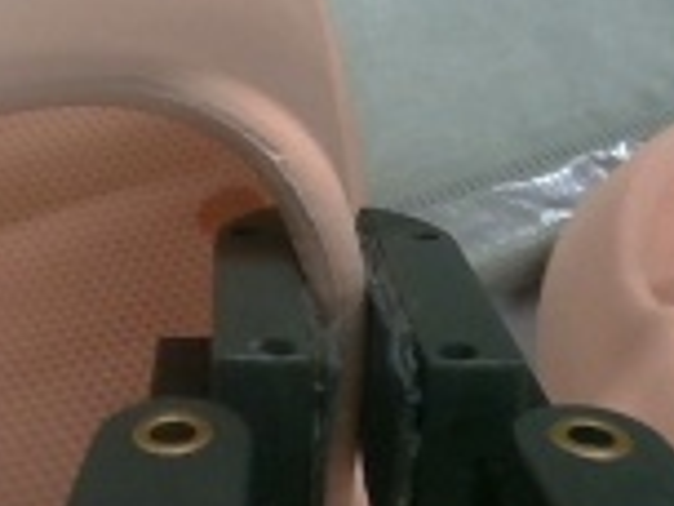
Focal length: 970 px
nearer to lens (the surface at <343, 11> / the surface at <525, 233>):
the surface at <525, 233>
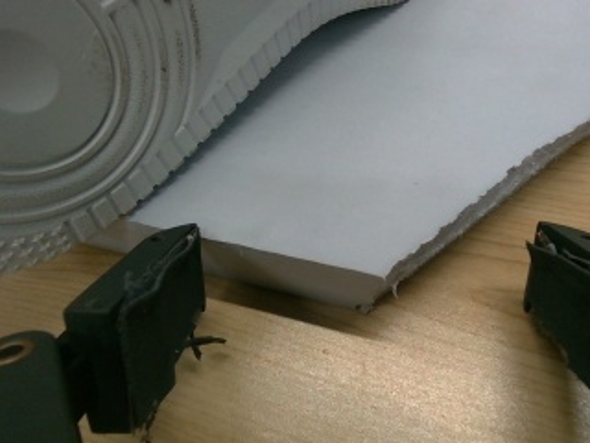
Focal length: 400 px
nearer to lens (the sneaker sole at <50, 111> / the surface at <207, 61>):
the sneaker sole at <50, 111>
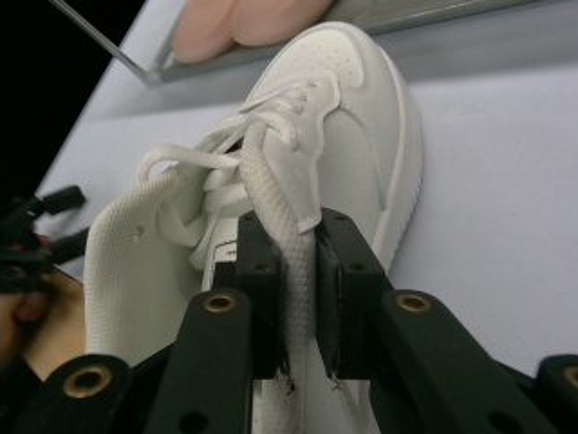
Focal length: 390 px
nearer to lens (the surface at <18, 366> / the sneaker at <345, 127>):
the sneaker at <345, 127>
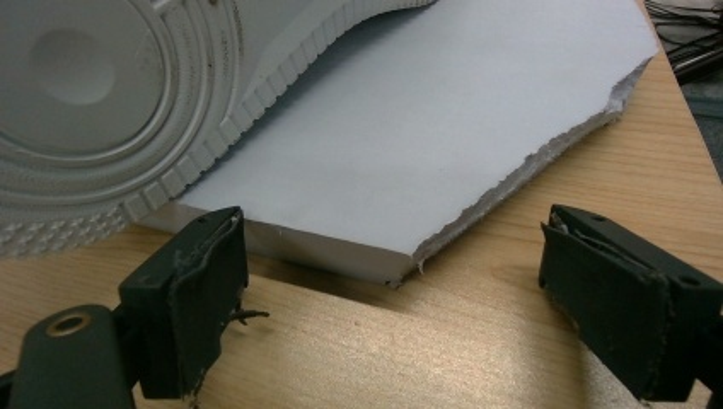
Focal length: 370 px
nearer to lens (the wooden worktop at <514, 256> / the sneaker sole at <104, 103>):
the sneaker sole
